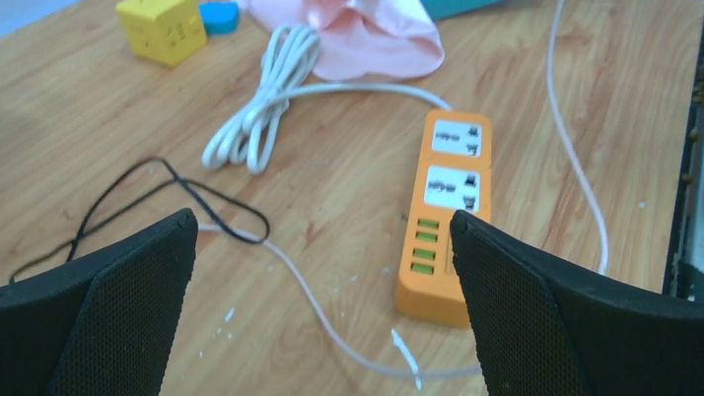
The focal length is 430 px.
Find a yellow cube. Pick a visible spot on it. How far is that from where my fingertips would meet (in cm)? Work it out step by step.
Where the fingertips would meet: pixel (321, 216), depth ≈ 14.9 cm
Yellow cube: pixel (158, 14), depth ≈ 41.4 cm
Ahead = object depth - fingertip depth = 41.4 - 14.9 = 26.5 cm
Right of the fingertips ≈ -16.2 cm
Down from the fingertips ≈ -16.5 cm
Distance = √(ahead² + right² + down²) = √(26.5² + (-16.2)² + (-16.5)²) = 35.2 cm
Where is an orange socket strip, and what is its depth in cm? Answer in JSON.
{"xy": [451, 188], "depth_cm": 27.5}
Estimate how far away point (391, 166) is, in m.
0.33
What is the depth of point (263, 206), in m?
0.31
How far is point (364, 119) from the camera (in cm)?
37.5
